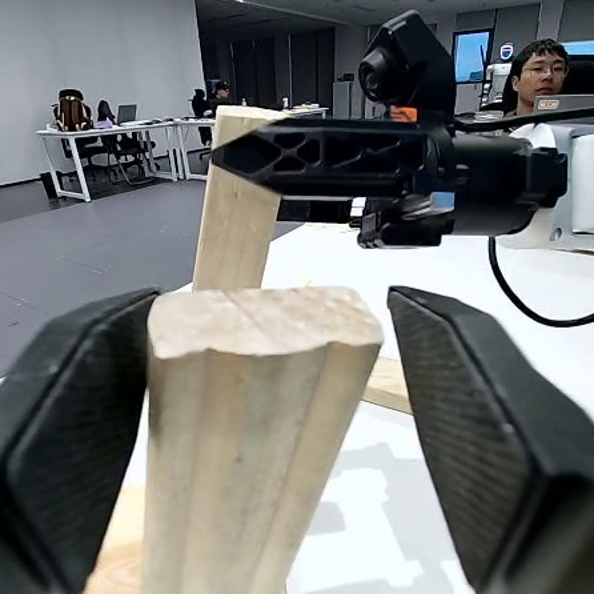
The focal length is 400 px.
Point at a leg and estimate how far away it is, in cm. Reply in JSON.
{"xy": [256, 388], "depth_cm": 7.8}
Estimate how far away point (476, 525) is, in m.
0.07
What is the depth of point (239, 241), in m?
0.19
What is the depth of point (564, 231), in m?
0.20
